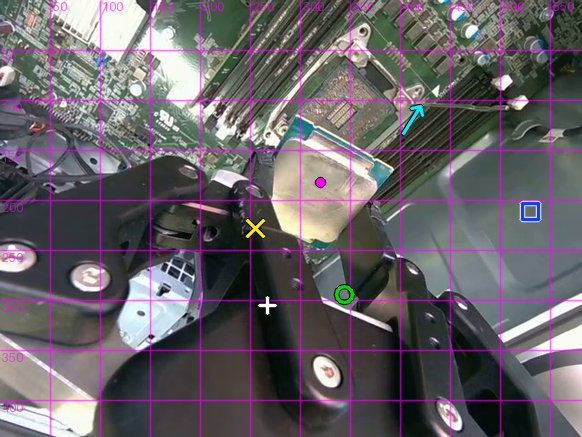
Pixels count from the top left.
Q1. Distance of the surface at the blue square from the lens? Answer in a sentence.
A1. Its depth is about 8.1 inches.

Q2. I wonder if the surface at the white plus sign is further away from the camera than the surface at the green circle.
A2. Nope.

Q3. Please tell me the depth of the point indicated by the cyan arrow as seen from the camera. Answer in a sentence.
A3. I'd say 10.0 inches.

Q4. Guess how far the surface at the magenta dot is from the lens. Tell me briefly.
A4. Estimated at 5.6 inches.

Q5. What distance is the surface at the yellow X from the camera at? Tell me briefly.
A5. 3.7 inches.

